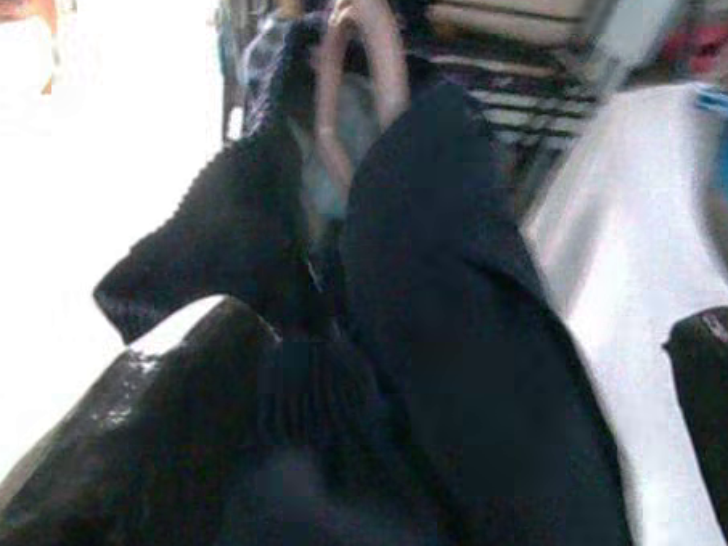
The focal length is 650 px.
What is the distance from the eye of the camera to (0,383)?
3.339 feet

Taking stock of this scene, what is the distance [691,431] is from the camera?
92 mm

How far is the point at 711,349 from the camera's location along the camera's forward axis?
84mm

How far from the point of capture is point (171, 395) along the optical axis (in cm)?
7.1

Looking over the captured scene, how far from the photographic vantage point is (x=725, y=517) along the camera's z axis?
0.268 ft

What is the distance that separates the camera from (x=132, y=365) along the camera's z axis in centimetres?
7.4

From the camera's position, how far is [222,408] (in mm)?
86

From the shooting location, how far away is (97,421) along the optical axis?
0.07 metres

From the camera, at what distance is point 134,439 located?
0.210ft
